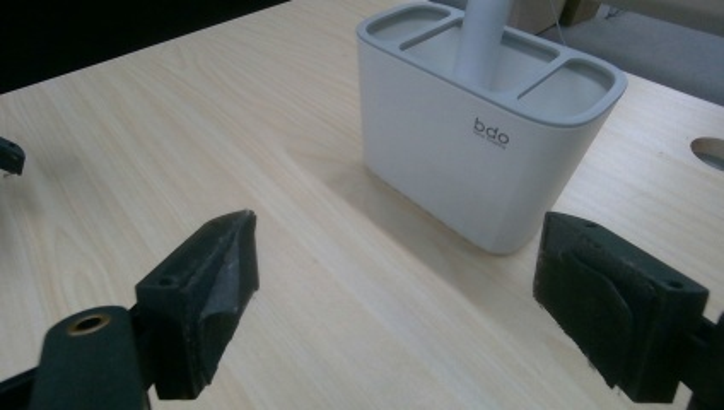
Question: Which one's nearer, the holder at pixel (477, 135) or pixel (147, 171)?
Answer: The holder at pixel (477, 135) is closer.

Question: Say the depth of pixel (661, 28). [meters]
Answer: Roughly 2.111 m from the viewpoint.

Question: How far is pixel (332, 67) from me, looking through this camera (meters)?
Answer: About 0.427 m from the camera.

